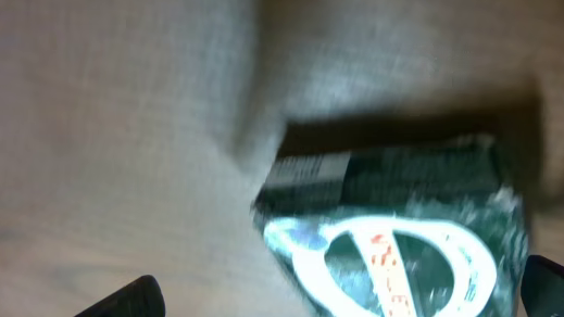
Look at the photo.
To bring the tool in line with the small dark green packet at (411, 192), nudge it right.
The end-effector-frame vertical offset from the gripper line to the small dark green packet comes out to 3 cm up.
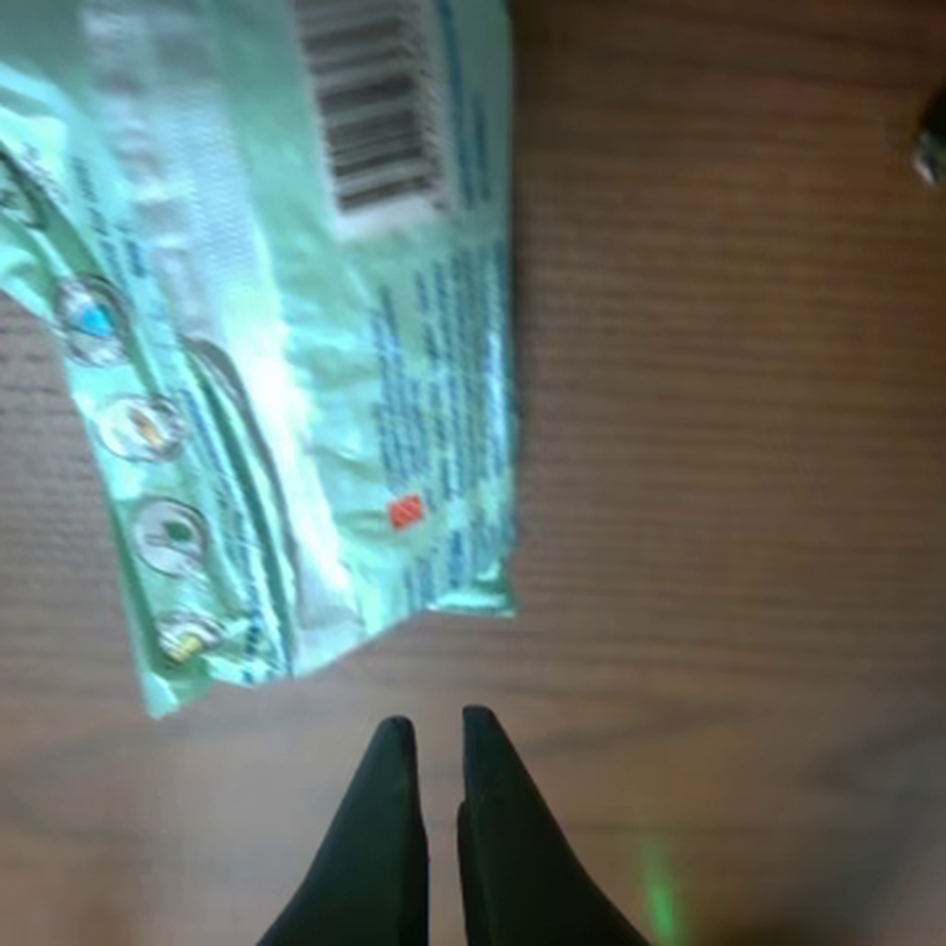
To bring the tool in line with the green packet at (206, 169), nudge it left.
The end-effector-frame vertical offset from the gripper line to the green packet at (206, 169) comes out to 6 cm up.
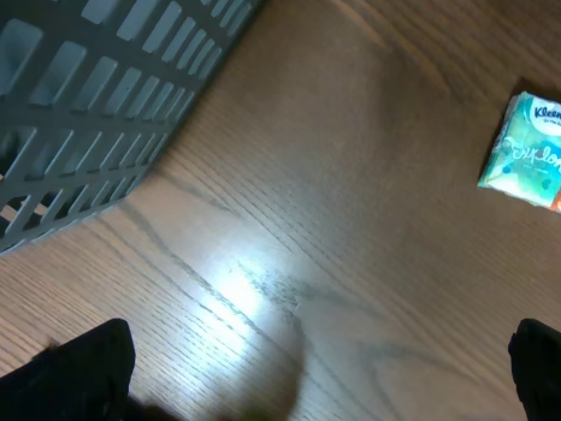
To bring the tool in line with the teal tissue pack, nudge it right.
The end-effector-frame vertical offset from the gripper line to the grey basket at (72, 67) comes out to 5 cm up.
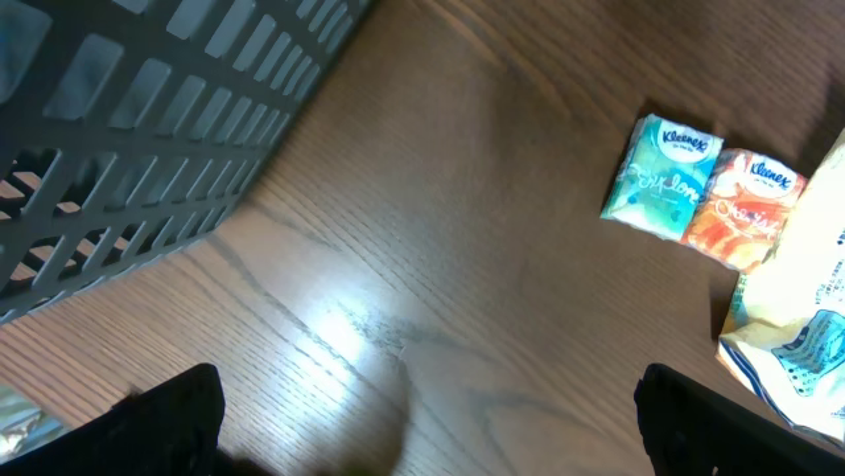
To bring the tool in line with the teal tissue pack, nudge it right.
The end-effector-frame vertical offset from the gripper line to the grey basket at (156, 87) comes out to 5 cm up.
